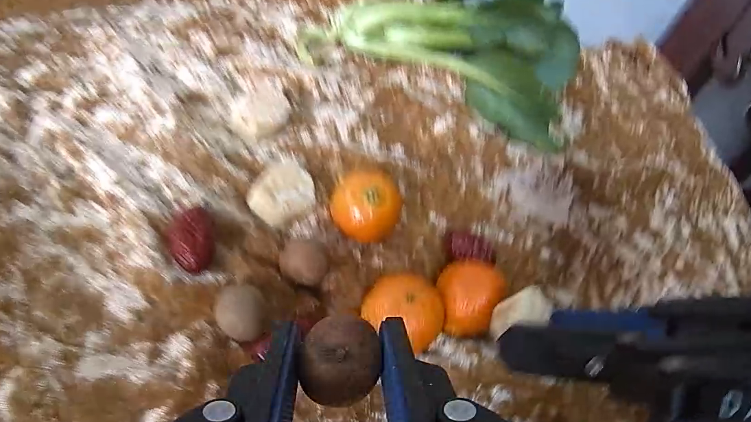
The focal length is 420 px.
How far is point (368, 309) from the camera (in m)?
0.174
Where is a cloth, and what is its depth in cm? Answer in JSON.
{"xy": [33, 147], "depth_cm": 17.1}
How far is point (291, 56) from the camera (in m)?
0.263
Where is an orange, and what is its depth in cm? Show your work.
Position in the image: (406, 296)
Opposite edges: (372, 286), (442, 329)
Size in pixels = √((442 - 372)² + (329 - 286)²) = 82 px
Actual size ≈ 3.5 cm
Distance = focal length · actual size / size in pixels = 420 · 3.5 / 82 = 17.9 cm
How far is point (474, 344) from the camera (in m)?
0.184
